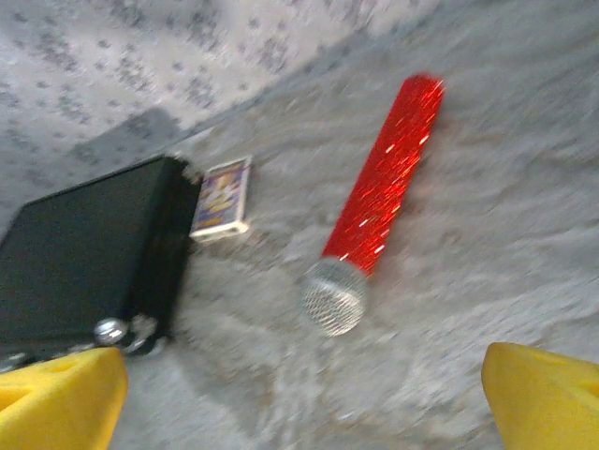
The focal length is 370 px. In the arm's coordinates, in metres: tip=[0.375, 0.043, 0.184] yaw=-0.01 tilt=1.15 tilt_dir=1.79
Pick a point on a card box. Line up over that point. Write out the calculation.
Card box: at (222, 199)
Going straight down, the gripper lands at: (436, 438)
Gap right in the image ≈ -0.162 m
Gap up in the image ≈ 0.229 m
Image right, in the arm's axes = (cos(yaw), sin(yaw)) = (cos(-0.01), sin(-0.01)) = (1.000, -0.010)
Image up, in the arm's axes = (-sin(yaw), cos(yaw)) = (0.010, 1.000)
Move = gap right · image right + gap up · image up = -0.162 · (1.000, -0.010) + 0.229 · (0.010, 1.000) = (-0.160, 0.231) m
Goal = tip + move = (0.375, 0.043) + (-0.160, 0.231) = (0.215, 0.274) m
Length of the move = √((-0.160)² + 0.231²) = 0.281 m
Lined up before the move (within 0.02 m)? 0.281 ≥ 0.02, so no
